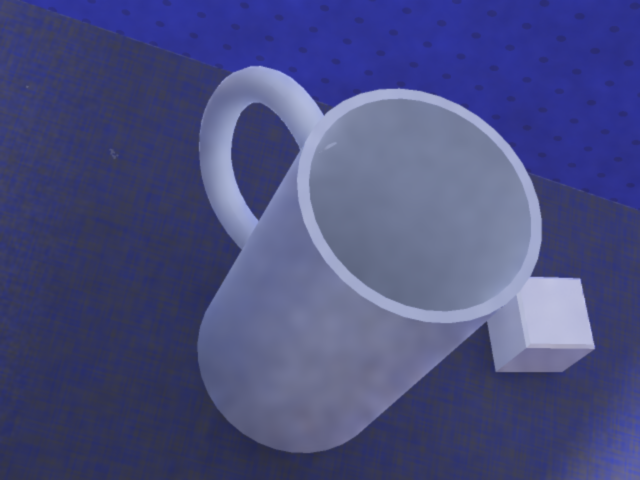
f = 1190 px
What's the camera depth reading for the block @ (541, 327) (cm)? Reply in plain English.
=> Around 39.6 centimetres.
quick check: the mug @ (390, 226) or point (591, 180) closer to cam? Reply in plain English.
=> The mug @ (390, 226) is nearer the lens.
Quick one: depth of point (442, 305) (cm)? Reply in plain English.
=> About 35.4 centimetres from the camera.
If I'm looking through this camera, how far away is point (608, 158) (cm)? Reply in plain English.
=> Depth: 101.7 centimetres.
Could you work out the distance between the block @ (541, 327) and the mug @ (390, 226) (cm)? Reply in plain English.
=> They're about 6.9 centimetres apart.
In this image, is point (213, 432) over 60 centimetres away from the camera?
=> No
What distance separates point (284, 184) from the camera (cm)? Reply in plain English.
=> It's roughly 30.3 centimetres from the lens.
